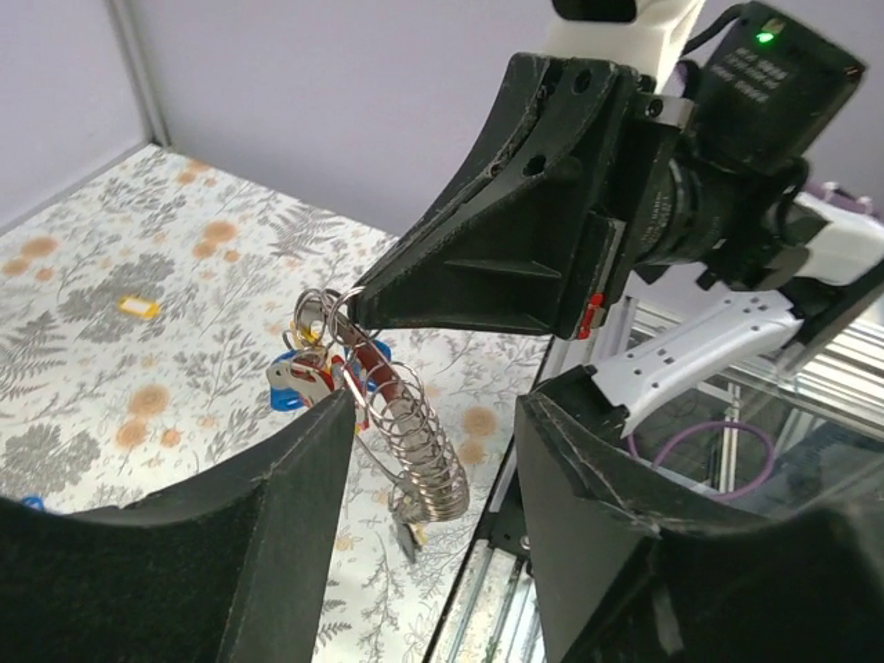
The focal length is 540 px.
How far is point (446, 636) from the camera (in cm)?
46.1
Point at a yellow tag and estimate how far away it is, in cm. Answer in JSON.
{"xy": [145, 310], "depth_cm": 64.3}
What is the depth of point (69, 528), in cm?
4.1
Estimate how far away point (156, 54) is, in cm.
79.5
